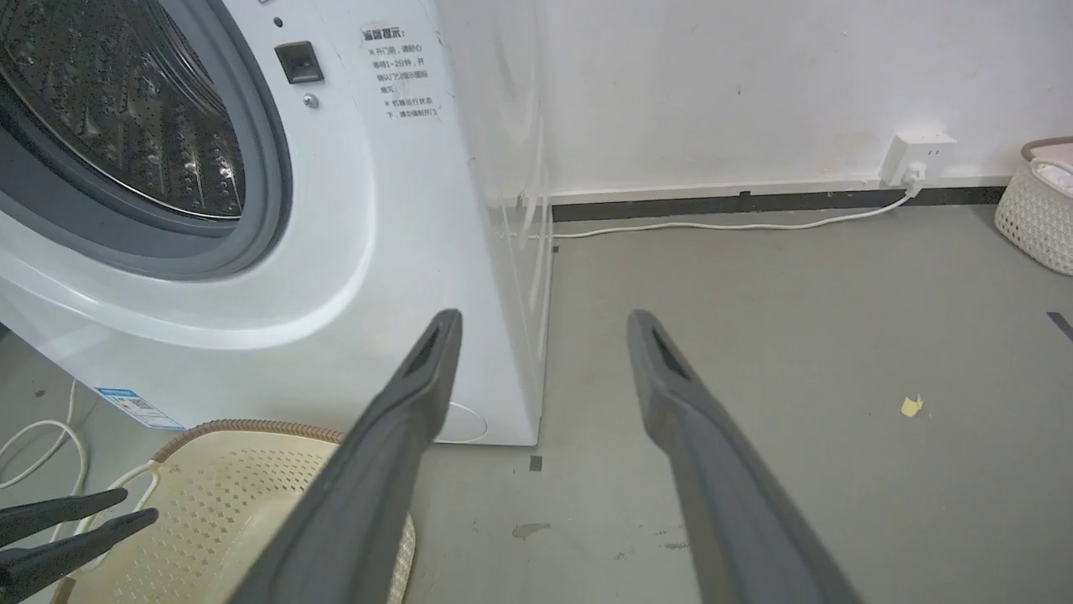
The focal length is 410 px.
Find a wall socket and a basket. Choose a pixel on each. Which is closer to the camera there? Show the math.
Wall socket: pixel (925, 148), depth ≈ 70.3 cm
Basket: pixel (232, 472), depth ≈ 49.4 cm
Comparison: 49.4 < 70.3
Closer to the camera: basket
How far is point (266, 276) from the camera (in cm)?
37.1
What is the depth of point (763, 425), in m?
0.54
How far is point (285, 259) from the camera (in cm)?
35.4
